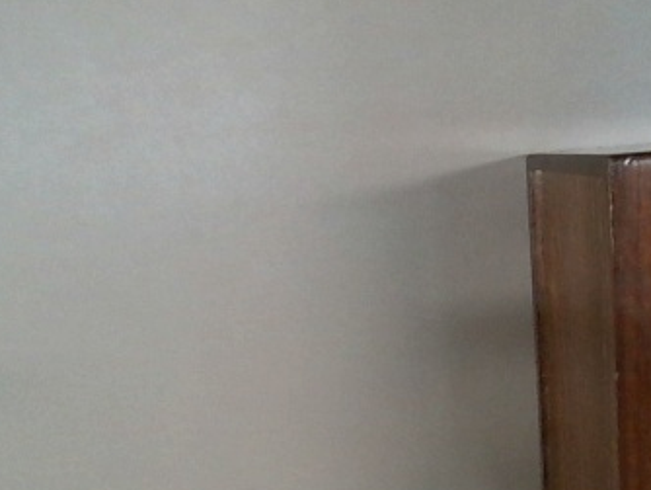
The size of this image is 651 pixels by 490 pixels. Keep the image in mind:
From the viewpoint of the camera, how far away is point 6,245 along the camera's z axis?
2.022ft

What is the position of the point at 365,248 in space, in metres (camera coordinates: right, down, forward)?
(0.032, 0.003, 0.598)

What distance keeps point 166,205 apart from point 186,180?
2.6 centimetres

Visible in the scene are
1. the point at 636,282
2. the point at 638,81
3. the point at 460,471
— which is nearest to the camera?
the point at 636,282

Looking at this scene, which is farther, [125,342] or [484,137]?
[125,342]

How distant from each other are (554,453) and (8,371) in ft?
1.451

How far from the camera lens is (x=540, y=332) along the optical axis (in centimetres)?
57.6

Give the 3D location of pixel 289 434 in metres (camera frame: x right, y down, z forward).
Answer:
(-0.029, 0.156, 0.619)

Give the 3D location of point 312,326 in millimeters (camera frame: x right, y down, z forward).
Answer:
(-9, 66, 608)

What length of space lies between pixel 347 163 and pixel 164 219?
15.1cm

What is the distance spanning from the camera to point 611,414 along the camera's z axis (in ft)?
1.294

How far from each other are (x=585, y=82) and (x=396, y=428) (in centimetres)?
31.1

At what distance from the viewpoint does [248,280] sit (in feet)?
1.991

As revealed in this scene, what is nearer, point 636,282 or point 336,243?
point 636,282

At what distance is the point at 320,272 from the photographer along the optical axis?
1.975ft

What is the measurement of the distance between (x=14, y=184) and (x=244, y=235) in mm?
186

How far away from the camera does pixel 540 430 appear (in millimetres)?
603

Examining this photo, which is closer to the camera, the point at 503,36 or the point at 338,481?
the point at 503,36

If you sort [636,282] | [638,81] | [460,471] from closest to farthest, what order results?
[636,282]
[638,81]
[460,471]

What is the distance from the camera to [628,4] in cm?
56.3

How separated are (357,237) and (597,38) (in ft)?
0.777

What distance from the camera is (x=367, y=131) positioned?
1.925 ft

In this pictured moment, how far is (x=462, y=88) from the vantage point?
1.897 feet
